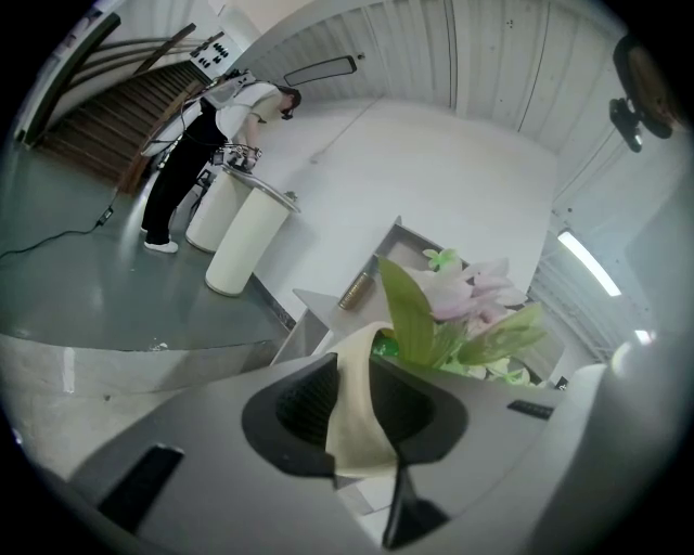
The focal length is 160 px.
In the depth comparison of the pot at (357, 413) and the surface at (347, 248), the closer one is the pot at (357, 413).
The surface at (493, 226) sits 80.1 cm from the camera.
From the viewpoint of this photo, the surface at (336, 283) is 107.6 cm away.
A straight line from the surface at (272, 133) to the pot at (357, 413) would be 317.0 cm long.
